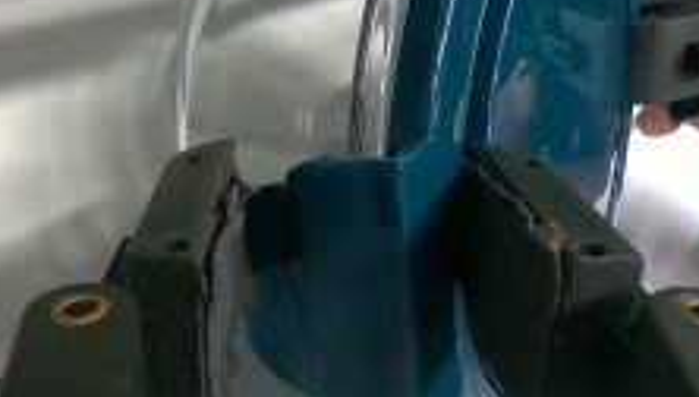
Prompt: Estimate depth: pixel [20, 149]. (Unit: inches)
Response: ~6.3 in

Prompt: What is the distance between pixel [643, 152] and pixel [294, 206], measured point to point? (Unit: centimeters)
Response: ~34.9 cm

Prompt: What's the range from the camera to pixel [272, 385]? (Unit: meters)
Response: ~0.179 m

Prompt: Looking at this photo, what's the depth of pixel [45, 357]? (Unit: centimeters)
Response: ~6.1 cm

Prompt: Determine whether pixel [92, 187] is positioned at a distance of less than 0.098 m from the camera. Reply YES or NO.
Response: NO

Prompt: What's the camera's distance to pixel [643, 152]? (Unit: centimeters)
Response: ~40.1 cm

